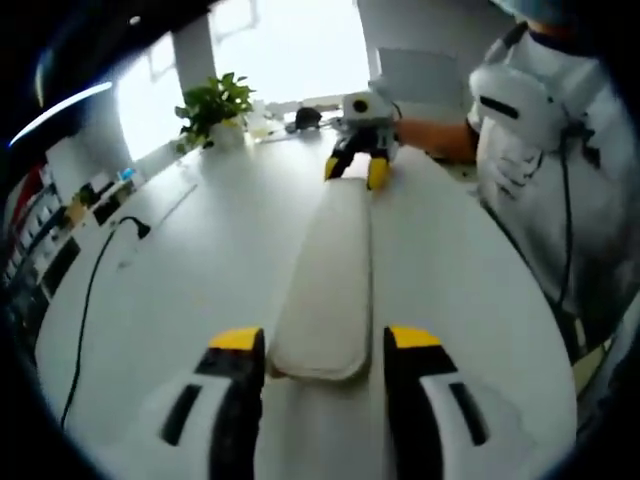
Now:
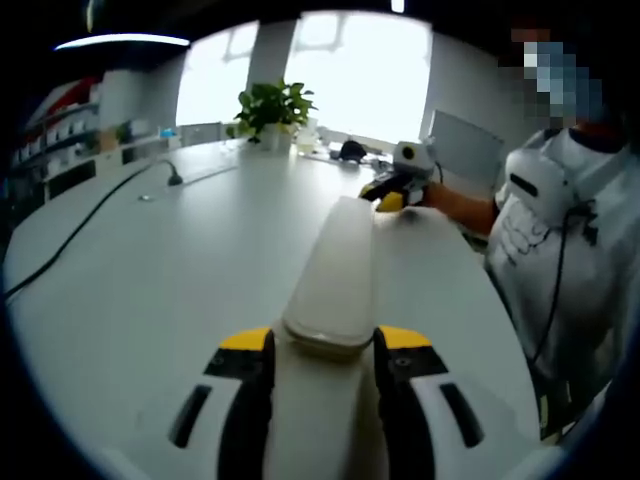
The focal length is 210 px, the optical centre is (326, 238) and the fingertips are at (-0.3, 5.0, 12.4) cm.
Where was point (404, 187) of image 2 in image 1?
[378, 146]
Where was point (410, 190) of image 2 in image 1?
[386, 147]
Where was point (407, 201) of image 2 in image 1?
[389, 161]
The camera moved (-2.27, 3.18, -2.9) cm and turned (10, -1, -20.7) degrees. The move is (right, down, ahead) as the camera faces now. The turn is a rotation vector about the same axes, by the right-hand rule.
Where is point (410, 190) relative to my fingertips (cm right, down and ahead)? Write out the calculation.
Same point in image 1: (386, 147)
Lens distortion: too large to triangulate
Estimated depth: about 31.2 cm
Right of the camera: about 13.5 cm
Down from the camera: about -7.7 cm
Offset = (right, down, depth) - fingertips = (13.5, -7.7, 31.2) - (-0.3, 5.0, 12.4) = (13.8, -12.7, 18.8) cm
If I closed now, would that point be between the fingertips? no
